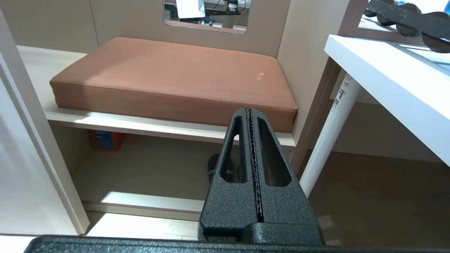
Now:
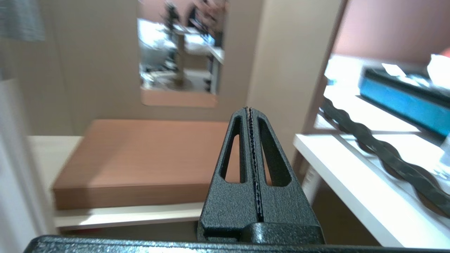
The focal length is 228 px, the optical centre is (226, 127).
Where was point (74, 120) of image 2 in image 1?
[98, 37]
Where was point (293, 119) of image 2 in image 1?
[330, 19]
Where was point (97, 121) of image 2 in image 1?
[118, 38]
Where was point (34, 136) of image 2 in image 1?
[63, 51]
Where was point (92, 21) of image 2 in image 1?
out of view
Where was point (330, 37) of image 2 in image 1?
out of view
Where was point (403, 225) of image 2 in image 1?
out of view
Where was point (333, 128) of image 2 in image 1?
[389, 31]
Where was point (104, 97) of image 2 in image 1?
[125, 12]
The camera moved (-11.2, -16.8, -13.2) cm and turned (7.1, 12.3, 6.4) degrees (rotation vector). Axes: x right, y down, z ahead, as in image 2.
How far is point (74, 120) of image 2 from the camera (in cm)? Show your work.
Same point in image 1: (98, 37)
Lens distortion: small
With the camera's turn undone = (98, 37) rotated by (-7.1, -12.3, -6.4) degrees = (21, 76)
Parallax in x = 21 - 74 = -53 px
Pixels from centre = 21 - 226 = -205 px
Depth = (focal length * move right - pixels from centre * move ahead) / parallax = (228 * (-11.2) - (-205) * (-13.2)) / (-53) = (-2553.6 - 2706) / (-53) = -5259.6 / (-53) = 99.2 cm
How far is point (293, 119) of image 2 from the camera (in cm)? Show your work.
Same point in image 1: (330, 19)
Lens distortion: small
With the camera's turn undone = (330, 19) rotated by (-7.1, -12.3, -6.4) degrees = (262, 50)
Parallax in y = 50 - 119 = -69 px
Pixels from centre = 50 - 127 = -77 px
Depth = (focal length * move down - pixels from centre * move ahead) / parallax = (228 * (-16.8) - (-77) * (-13.2)) / (-69) = (-3830.4 - 1016.4) / (-69) = -4846.8 / (-69) = 70.2 cm
